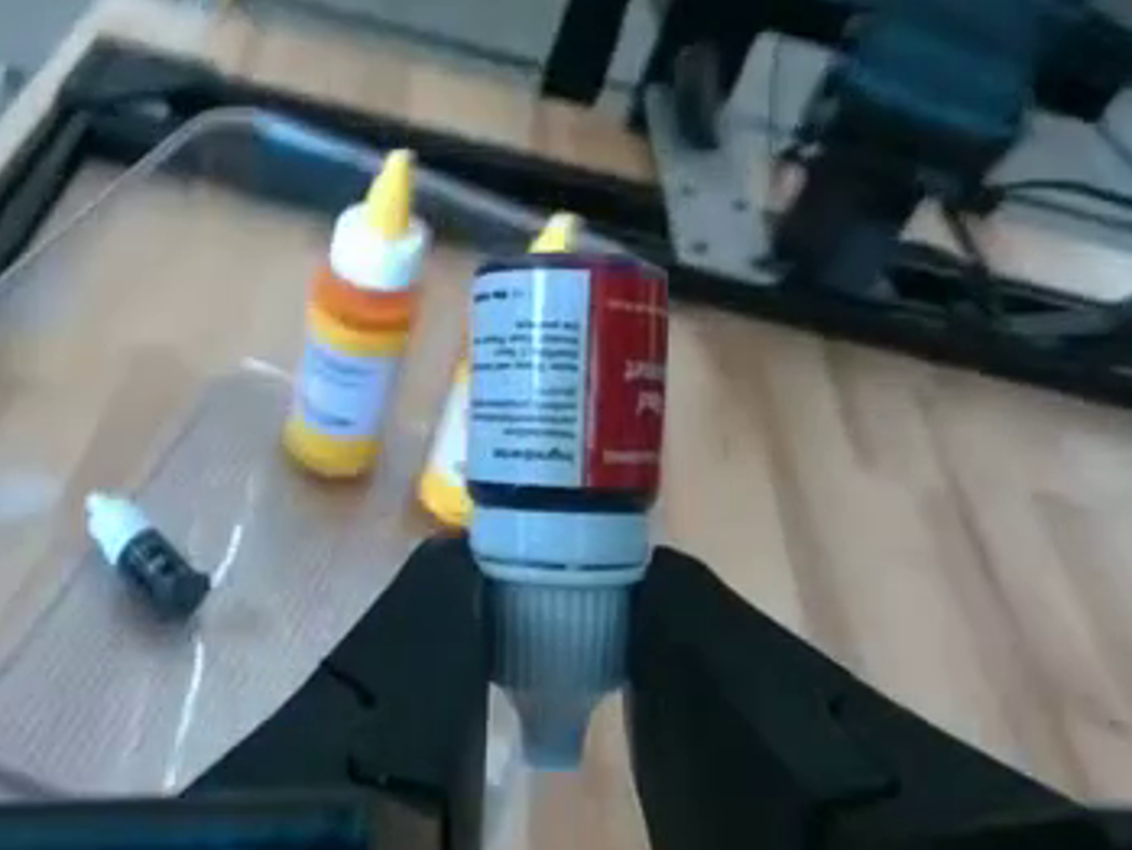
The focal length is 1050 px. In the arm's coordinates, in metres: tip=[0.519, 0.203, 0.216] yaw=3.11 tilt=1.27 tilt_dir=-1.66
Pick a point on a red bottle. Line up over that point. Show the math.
Red bottle: pixel (566, 429)
Spot straight below the gripper: (566, 594)
Offset right in the picture ~ -0.006 m
Offset up in the picture ~ -0.002 m
Picture right, in the arm's axes = (cos(yaw), sin(yaw)) = (cos(3.11), sin(3.11)) = (-1.000, 0.032)
Picture up, in the arm's axes = (-sin(yaw), cos(yaw)) = (-0.032, -1.000)
Move = offset right * picture right + offset up * picture up = -0.006 * (-1.000, 0.032) + (-0.002) * (-0.032, -1.000) = (0.006, 0.002) m
Target = tip + move = (0.519, 0.203) + (0.006, 0.002) = (0.525, 0.205) m
Distance to move = sqrt(0.006**2 + 0.002**2) = 0.006 m
Already lined up (within 0.02 m)? 0.006 < 0.02, so yes
